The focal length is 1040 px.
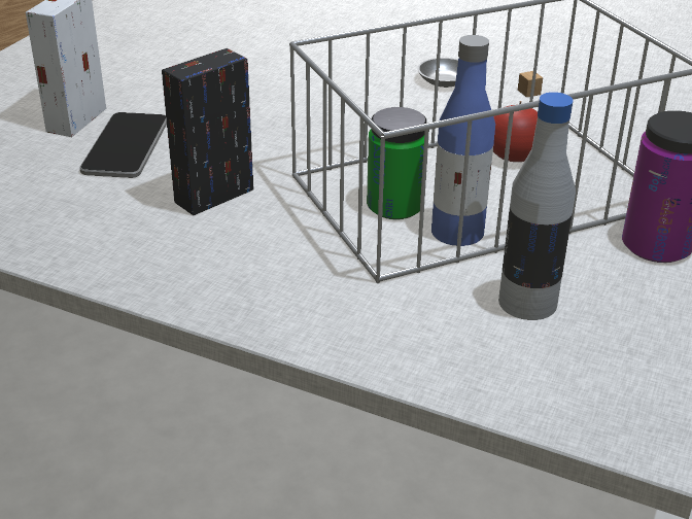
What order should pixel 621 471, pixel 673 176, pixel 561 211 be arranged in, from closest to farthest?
pixel 621 471
pixel 561 211
pixel 673 176

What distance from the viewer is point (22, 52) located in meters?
1.588

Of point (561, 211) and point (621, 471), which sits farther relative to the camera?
point (561, 211)

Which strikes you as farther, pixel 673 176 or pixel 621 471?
pixel 673 176

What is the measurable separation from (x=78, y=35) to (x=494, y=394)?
28.83 inches

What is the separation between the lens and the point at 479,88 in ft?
3.514

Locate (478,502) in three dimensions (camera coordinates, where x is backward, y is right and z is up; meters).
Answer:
(-1.905, 0.241, -0.443)

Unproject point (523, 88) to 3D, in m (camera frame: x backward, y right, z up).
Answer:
(-1.473, 0.250, 0.242)

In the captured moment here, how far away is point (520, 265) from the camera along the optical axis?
1023 mm

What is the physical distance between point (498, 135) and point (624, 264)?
0.244 m

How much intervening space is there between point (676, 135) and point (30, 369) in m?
1.550

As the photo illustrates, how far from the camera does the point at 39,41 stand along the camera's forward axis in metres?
1.295

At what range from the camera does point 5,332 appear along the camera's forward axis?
90.10 inches

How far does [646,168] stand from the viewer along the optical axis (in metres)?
1.091

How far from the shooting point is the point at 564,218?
0.993 metres

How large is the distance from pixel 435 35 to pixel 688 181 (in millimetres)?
671

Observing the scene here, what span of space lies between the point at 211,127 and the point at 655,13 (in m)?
0.907

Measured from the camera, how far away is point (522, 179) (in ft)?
3.231

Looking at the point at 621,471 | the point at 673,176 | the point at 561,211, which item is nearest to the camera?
the point at 621,471

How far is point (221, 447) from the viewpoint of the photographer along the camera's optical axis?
2008 mm

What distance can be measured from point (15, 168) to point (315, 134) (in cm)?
38.6

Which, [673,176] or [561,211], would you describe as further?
[673,176]

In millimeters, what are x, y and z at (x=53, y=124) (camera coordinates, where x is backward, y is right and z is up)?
(-1361, -386, 179)
